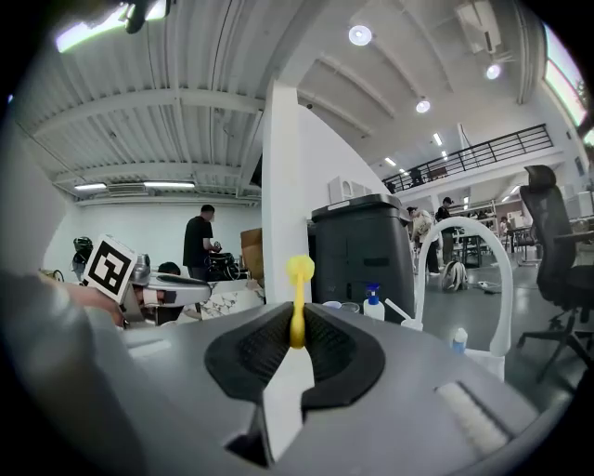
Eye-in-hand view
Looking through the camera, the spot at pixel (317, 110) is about 3.78 metres away.
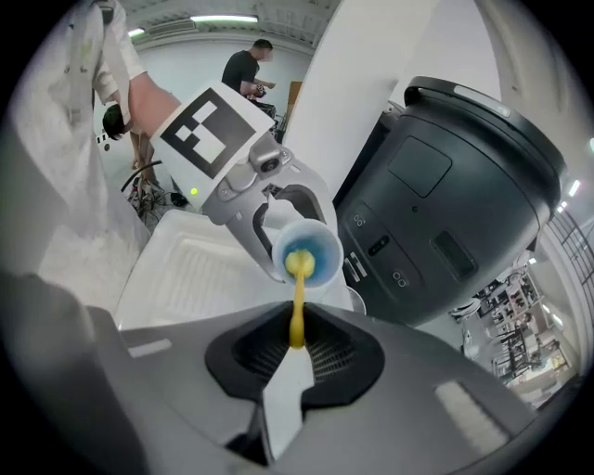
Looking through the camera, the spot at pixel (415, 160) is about 0.28 metres away.
